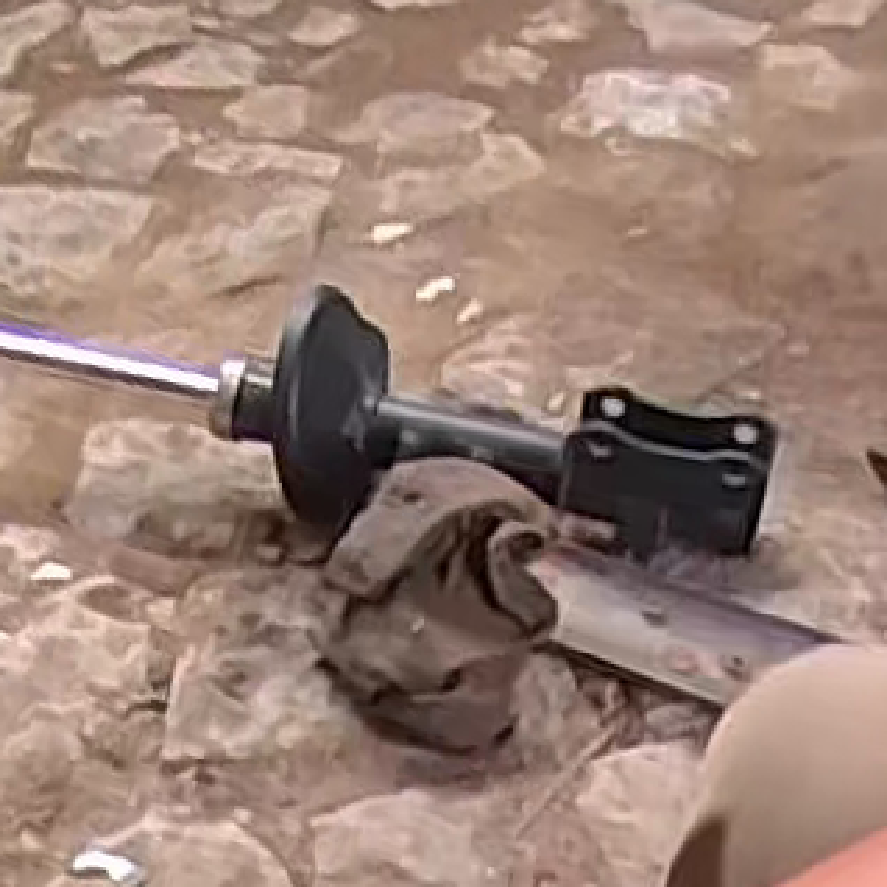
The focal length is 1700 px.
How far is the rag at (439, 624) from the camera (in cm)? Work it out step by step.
Edges: (441, 457), (441, 750)
True size: about 18.2 cm
Size in pixels = 750 - 457 = 293 px
Depth = focal length * true size / size in pixels = 1700 * 18.2 / 293 = 105.6 cm
